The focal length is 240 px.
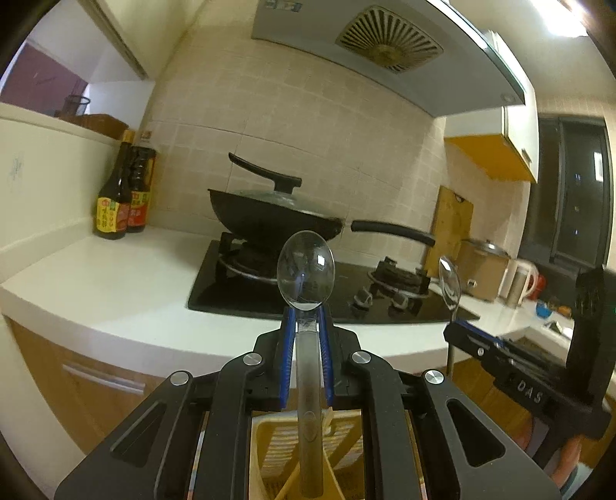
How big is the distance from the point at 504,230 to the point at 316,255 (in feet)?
4.806

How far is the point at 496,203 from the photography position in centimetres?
108.8

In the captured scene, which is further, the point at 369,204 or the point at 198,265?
the point at 369,204

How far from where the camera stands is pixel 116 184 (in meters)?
0.413

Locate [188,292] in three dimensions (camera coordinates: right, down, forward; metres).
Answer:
(-0.188, 0.059, 0.334)

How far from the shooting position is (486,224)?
45.24 inches

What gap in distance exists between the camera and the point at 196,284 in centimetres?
35.9

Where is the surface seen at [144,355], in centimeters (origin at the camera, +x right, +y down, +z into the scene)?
(-18.0, 11.1, 19.8)

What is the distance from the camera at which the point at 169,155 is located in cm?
63.3

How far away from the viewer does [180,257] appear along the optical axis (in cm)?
47.3

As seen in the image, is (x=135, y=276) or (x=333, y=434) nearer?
(x=333, y=434)

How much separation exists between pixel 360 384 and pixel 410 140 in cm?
106.7

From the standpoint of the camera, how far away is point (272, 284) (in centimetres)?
45.7

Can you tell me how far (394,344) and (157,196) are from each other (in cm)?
78.8

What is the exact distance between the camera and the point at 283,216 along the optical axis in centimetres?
40.1

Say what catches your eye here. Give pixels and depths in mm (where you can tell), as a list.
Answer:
- spoon (306, 269): 129 mm
- beige basket (262, 454)
- chopstick (328, 422): 138 mm

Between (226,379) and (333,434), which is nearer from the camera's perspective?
(226,379)

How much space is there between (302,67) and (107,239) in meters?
0.841
